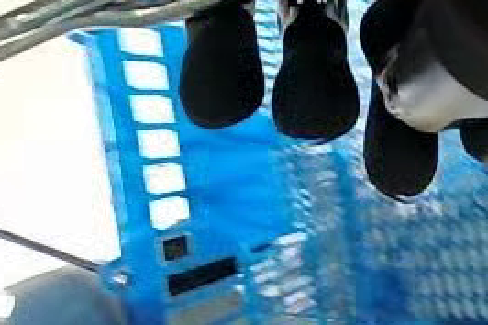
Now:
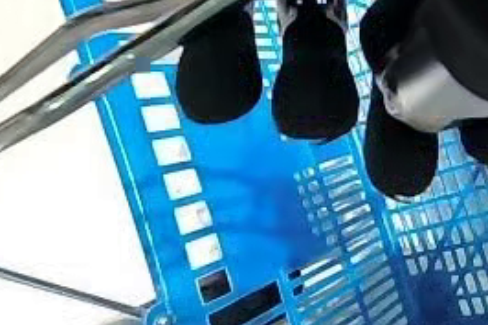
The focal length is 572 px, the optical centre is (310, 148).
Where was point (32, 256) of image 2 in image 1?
[5, 222]
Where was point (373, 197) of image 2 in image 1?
hidden
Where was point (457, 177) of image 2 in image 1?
hidden
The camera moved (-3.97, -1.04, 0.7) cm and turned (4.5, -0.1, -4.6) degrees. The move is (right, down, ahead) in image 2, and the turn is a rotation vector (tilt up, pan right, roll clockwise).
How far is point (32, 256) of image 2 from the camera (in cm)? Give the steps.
In image 1: (5, 222)
Lens distortion: small
Corrected for the turn = (5, 222) rotated by (-4.5, 0.1, 4.6) degrees = (-4, 243)
Disparity in x = -4 − 32 = -36 px
Pixels from centre = -4 − 310 = -314 px
Depth = (focal length × move right − pixels from centre × move ahead) ÷ disparity = (572 × (-3.97) − (-314) × 0.7) ÷ (-36) = (-2270.84 − (-219.8)) ÷ (-36) = -2051.04 ÷ (-36) = 57.0 cm
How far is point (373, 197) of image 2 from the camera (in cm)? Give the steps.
In image 1: hidden, so can't triangulate
Depth ≈ 44.6 cm
